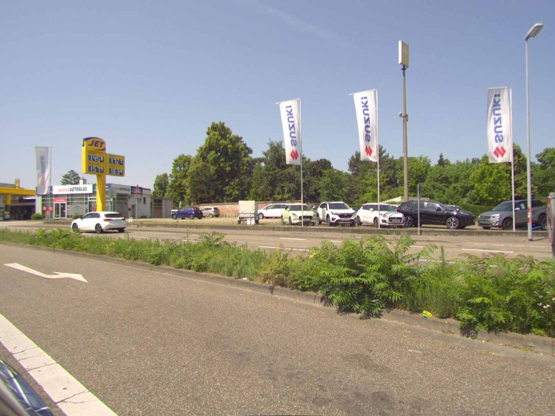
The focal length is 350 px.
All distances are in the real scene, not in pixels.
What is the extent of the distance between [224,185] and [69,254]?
55.7m

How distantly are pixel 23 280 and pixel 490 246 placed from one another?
15.8m

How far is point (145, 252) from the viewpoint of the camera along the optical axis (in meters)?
9.33

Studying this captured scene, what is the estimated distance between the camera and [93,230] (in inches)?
917

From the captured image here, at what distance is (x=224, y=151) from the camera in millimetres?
68342

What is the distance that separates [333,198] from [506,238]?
52.5 m

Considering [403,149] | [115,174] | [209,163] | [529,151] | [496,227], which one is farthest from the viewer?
[209,163]

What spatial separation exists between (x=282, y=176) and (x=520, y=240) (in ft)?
114

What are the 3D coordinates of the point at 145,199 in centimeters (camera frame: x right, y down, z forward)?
(-2039, -123, 5446)

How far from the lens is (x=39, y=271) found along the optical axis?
8.95 meters

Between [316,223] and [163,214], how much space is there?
5357 centimetres

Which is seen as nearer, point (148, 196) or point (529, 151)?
point (529, 151)

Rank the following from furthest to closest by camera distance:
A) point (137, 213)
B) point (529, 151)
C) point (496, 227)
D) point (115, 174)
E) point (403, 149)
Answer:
point (137, 213), point (115, 174), point (403, 149), point (496, 227), point (529, 151)

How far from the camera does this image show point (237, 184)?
6742 centimetres

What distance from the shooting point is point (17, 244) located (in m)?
15.8

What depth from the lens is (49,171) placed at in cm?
3822

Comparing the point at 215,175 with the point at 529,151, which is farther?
the point at 215,175

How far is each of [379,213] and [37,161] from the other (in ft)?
121

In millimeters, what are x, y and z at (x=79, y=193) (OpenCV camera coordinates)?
(-27098, -1996, 48436)

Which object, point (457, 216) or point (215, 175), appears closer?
point (457, 216)

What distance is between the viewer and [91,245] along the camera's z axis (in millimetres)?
11800

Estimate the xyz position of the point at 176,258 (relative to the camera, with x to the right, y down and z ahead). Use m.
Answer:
(-2.46, 1.20, 8.51)

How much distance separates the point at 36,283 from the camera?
7.53 meters
